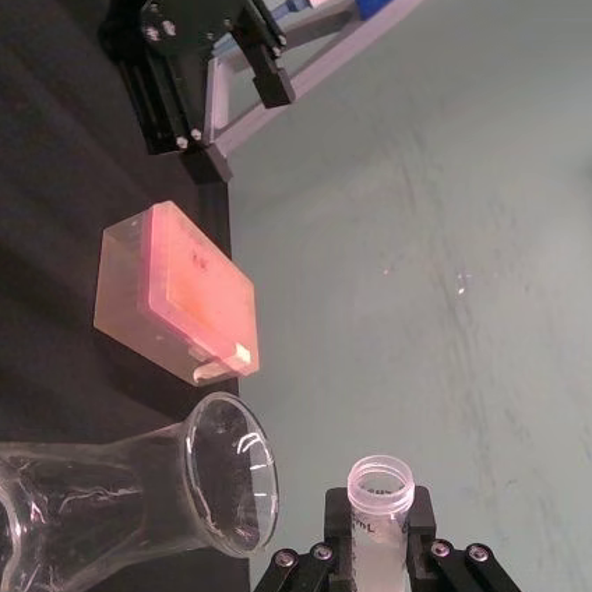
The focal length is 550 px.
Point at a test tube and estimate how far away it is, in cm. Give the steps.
Position in the image: (380, 479)
Edges: (353, 535), (407, 535)
Apparent size = 407 − 353 = 54 px
Physical size ≈ 1.4 cm
Distance from the camera = focal length × physical size / apparent size = 550 × 1.4 / 54 = 14.3 cm
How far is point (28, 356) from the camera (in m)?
0.286
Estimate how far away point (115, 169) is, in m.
0.412
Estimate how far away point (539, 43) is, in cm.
101.4
